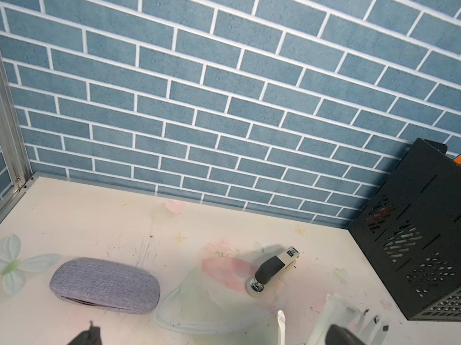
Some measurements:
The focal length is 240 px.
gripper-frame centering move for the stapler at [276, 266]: 121 mm right and 226 mm down
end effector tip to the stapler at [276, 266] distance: 383 mm
